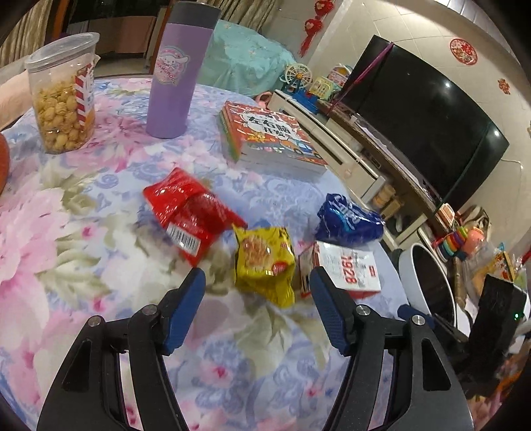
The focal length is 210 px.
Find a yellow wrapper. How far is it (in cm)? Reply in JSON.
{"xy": [264, 267], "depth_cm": 13.5}
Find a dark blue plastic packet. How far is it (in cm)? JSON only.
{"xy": [345, 225], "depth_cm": 21.5}
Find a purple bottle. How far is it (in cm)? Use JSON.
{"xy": [168, 83], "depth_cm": 19.4}
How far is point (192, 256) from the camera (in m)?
0.15
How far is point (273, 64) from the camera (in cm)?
140.7
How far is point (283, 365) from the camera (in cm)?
13.1
